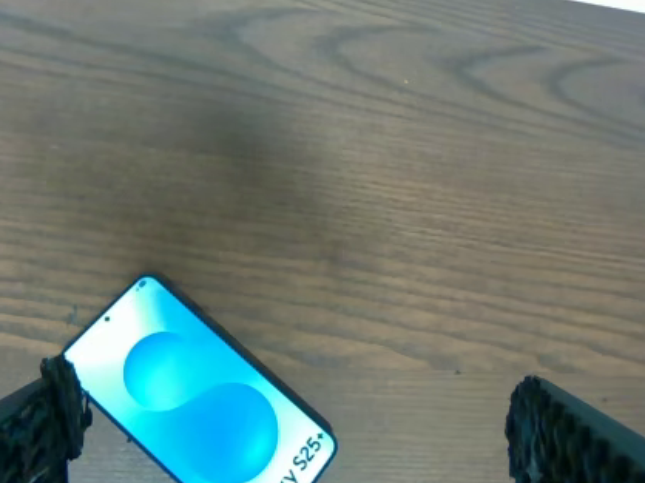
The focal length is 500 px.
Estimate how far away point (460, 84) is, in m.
0.420
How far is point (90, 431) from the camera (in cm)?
28.0
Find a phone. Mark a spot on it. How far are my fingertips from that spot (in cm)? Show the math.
Where the fingertips would meet: pixel (292, 406), depth ≈ 9.5 cm
Phone: pixel (219, 422), depth ≈ 28.6 cm
Ahead = object depth − fingertip depth = 28.6 − 9.5 = 19.1 cm
Right of the fingertips ≈ -4.3 cm
Down from the fingertips ≈ 7.7 cm
Total distance = √(ahead² + right² + down²) = √(19.1² + (-4.3)² + 7.7²) = 21.0 cm
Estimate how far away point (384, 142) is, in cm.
38.4
